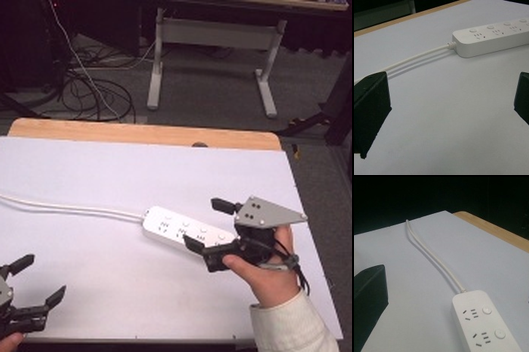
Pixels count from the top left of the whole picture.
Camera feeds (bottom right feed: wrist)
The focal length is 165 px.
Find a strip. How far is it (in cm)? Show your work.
Position in the image: (482, 327)
Opposite edges: (462, 339), (499, 317)
Apparent size = √((499 − 462)² + (339 − 317)²) = 43 px
Actual size ≈ 6.8 cm
Depth = focal length × actual size / apparent size = 165 × 6.8 / 43 = 26.1 cm
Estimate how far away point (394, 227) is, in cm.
55.7
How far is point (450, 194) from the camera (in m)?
1.065
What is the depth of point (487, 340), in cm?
22.7
